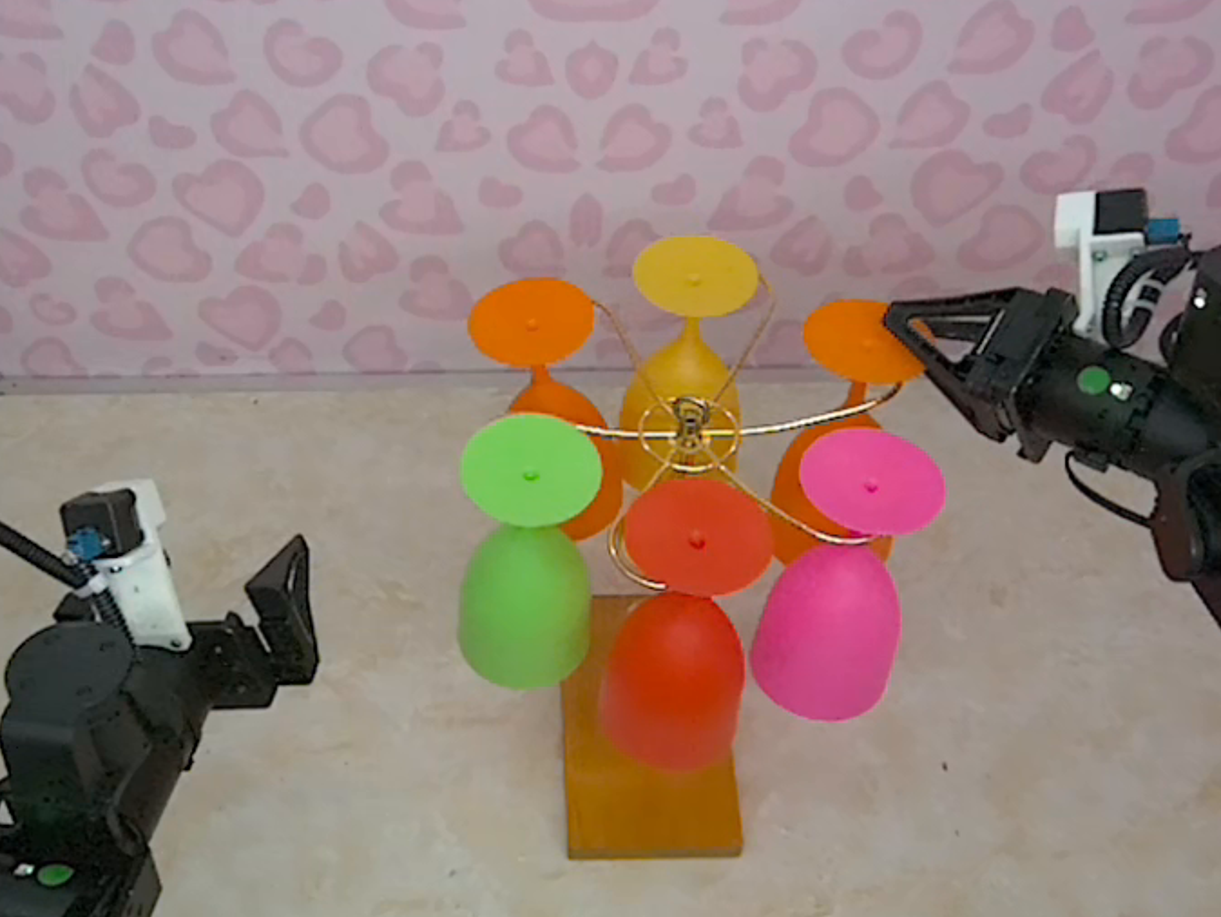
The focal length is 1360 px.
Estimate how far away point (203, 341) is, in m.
1.227
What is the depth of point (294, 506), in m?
1.140
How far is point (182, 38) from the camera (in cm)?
101.1
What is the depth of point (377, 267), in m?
1.172
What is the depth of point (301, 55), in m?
1.019
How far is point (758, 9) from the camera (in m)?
0.997
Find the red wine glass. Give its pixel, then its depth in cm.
(676, 656), 74.0 cm
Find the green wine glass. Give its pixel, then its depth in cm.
(526, 573), 77.1 cm
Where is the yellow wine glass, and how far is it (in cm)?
(682, 419), 75.5 cm
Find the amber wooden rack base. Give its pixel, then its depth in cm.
(613, 803), 94.1 cm
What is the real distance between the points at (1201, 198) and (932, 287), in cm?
22.4
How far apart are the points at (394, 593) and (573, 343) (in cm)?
36.2
